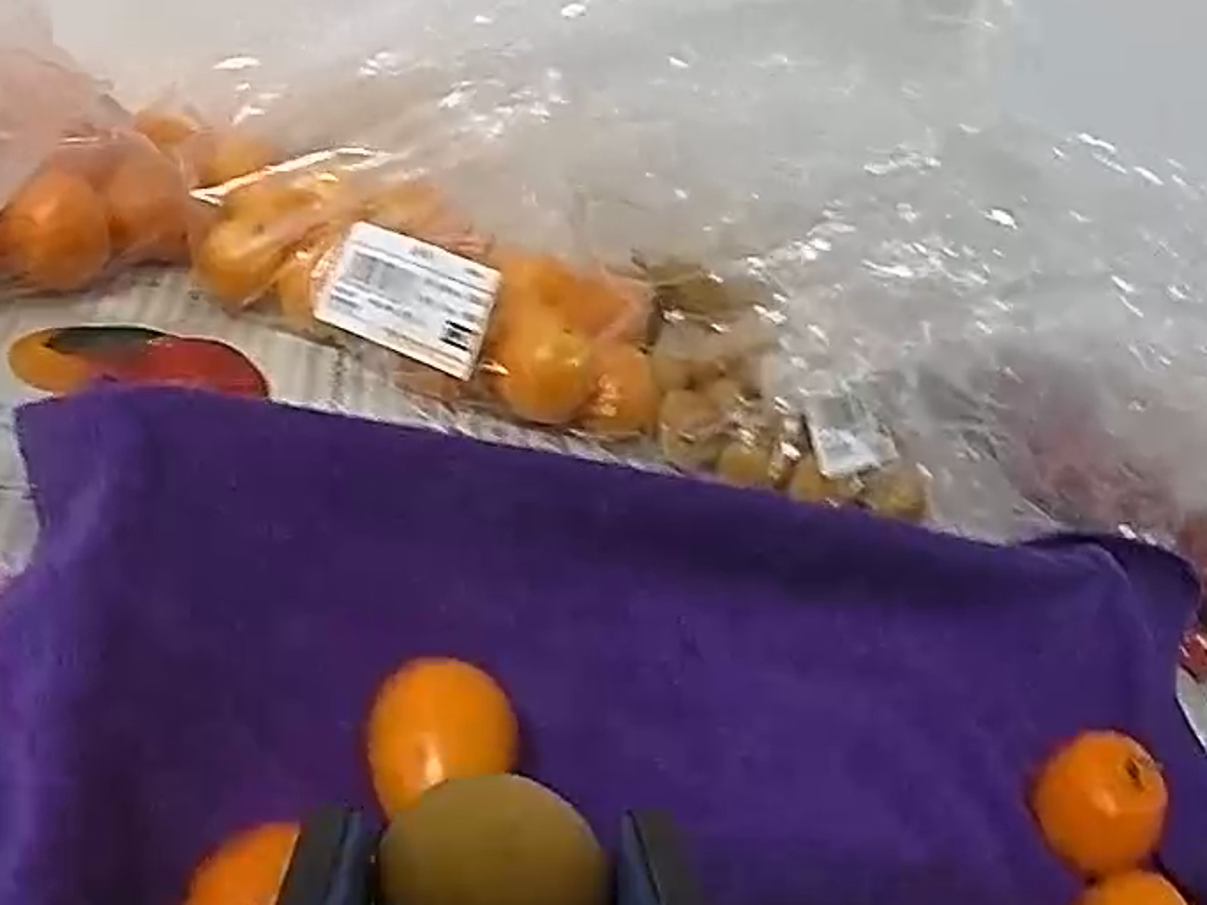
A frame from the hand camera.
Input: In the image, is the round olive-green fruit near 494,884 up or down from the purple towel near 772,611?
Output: down
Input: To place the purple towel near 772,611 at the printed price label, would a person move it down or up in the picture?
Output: up
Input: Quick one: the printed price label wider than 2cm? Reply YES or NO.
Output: YES
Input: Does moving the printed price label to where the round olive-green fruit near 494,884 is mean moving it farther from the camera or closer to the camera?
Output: closer
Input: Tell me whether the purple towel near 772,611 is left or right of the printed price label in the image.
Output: right
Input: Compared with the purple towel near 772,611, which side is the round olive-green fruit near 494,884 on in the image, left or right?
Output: left
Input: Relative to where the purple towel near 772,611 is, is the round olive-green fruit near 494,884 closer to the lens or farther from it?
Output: closer
